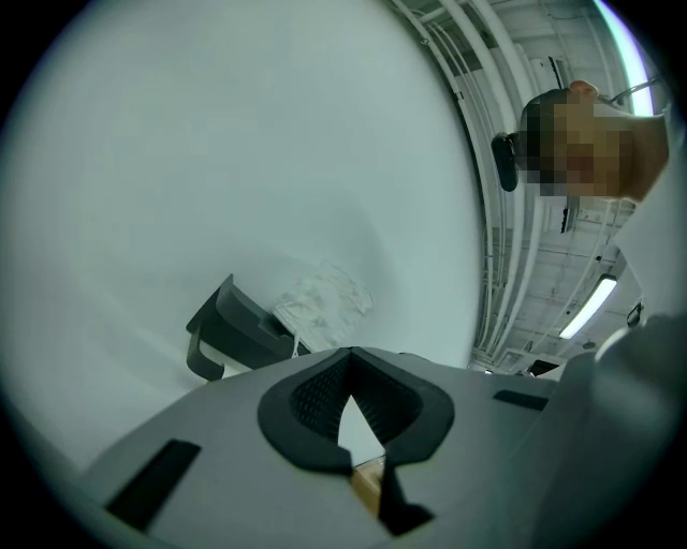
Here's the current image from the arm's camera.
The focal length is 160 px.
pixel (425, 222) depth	47.7 centimetres.
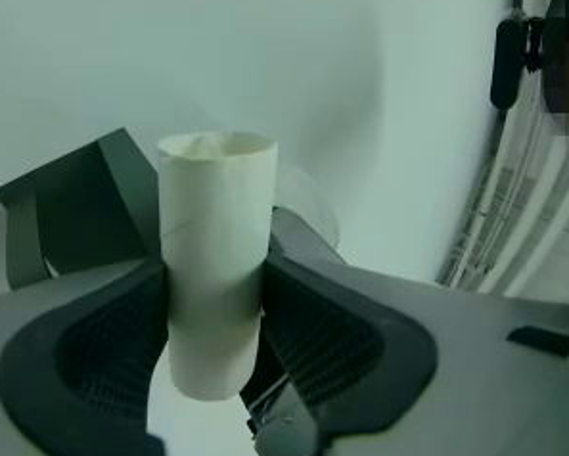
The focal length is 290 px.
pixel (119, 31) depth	12.8 centimetres.
